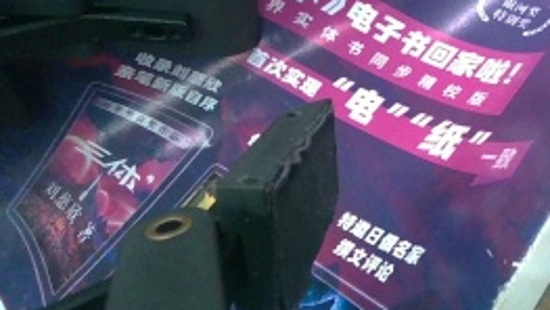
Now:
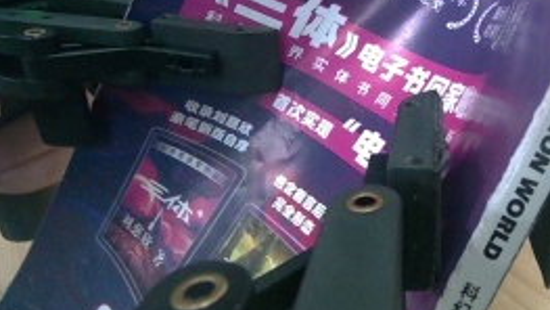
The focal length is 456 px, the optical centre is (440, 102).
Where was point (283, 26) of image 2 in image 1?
moved
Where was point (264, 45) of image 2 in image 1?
moved
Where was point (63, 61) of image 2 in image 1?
moved
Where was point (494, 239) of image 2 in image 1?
moved
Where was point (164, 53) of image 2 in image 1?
moved
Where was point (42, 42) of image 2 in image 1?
out of view
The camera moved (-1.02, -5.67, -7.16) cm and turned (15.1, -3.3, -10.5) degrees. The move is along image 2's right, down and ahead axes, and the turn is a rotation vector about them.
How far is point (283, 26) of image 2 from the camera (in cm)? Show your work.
Match in image 1: it moved, so can't triangulate
Depth by eye ~ 16.2 cm
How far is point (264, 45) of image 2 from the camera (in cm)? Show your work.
Match in image 1: it moved, so can't triangulate
Depth by eye ~ 15.2 cm
